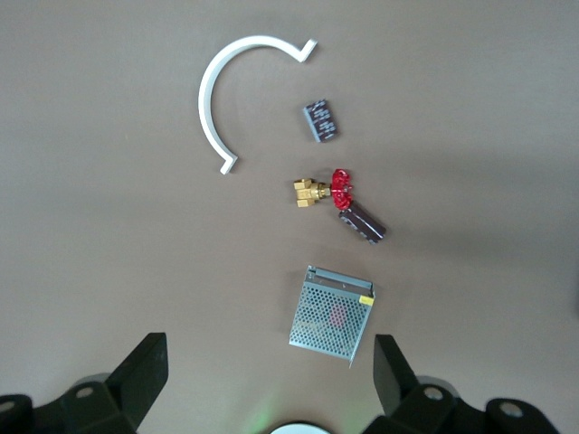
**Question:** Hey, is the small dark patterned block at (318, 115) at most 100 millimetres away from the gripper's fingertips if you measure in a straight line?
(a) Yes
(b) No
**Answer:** (b) No

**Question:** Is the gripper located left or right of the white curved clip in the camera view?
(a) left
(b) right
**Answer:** (b) right

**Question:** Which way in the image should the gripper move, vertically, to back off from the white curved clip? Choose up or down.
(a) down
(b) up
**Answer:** (a) down

